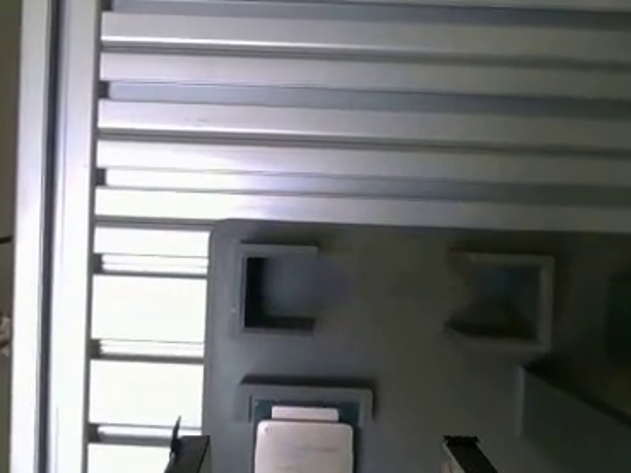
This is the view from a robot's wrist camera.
range the cpu at (303,448) to the surface at (137,16) (centimeters)	20.8
real distance the surface at (387,280) to the surface at (366,163) (centimeters)	5.4
the cpu at (303,448) distance to camera (centimeters)	29.0
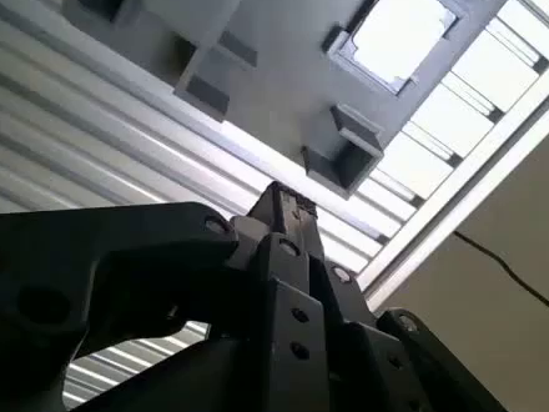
range the surface at (167,68) to the cpu at (399,25) (centimeters)	14.3
real distance the surface at (423,229) to the surface at (96,8) (centimeters)	27.4
the cpu at (399,25) distance to camera (centimeters)	28.9
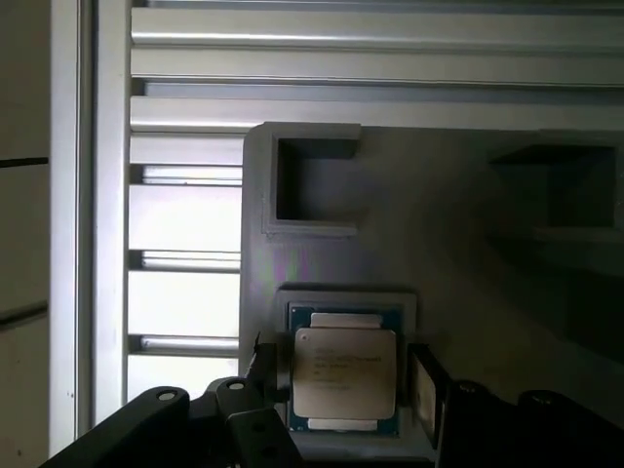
range the surface at (19,256) to the surface at (284,47) (centimeters)	116.6
real distance the cpu at (345,372) to the surface at (63,232) (centimeters)	14.2
the cpu at (345,372) distance to camera (centimeters)	15.7
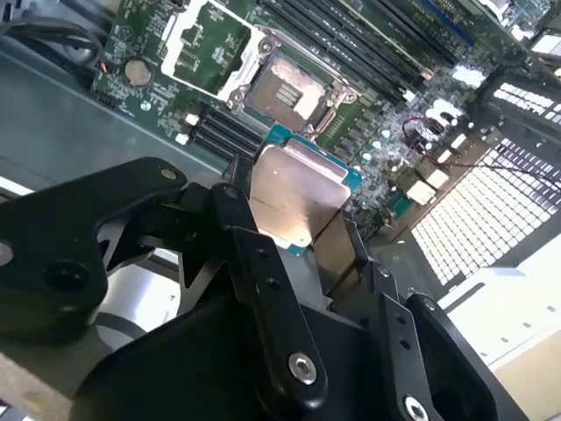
range the surface at (37,402) to the surface at (440,229) (centimeters)	30.3
real distance the cpu at (294,196) to the surface at (426,139) (centimeters)	22.3
the cpu at (294,196) distance to camera (centimeters)	14.6
